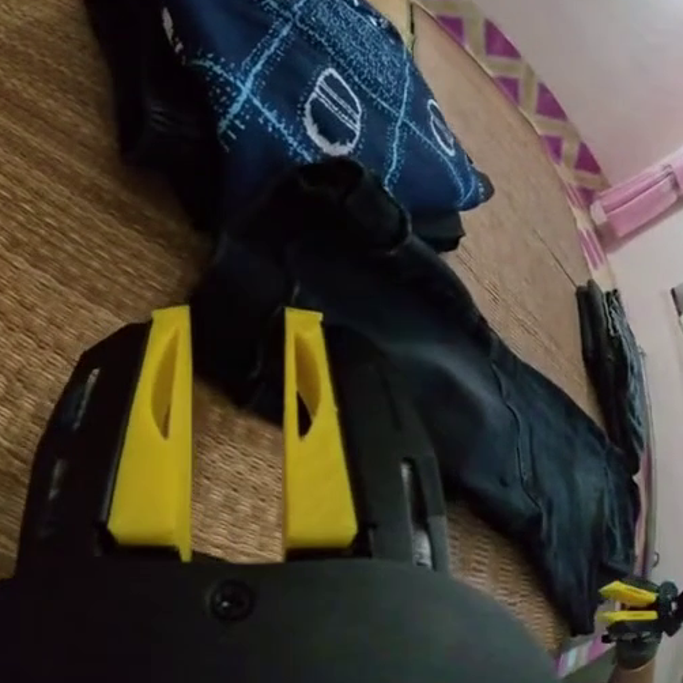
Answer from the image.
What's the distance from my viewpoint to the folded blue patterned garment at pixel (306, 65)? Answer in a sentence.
The distance between the lens and the folded blue patterned garment at pixel (306, 65) is 230 millimeters.
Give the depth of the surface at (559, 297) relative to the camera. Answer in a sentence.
The range from the camera to the surface at (559, 297) is 817 millimeters.
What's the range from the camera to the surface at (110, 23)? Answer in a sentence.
The photo places the surface at (110, 23) at a depth of 203 millimeters.
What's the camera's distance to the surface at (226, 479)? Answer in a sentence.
The z-distance from the camera to the surface at (226, 479) is 196 millimeters.
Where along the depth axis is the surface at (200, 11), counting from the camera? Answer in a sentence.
From the lens, the surface at (200, 11) is about 175 millimeters away.
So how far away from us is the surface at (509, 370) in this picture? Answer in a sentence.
The distance from the camera to the surface at (509, 370) comes out to 475 millimeters.
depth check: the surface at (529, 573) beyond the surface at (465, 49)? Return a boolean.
false
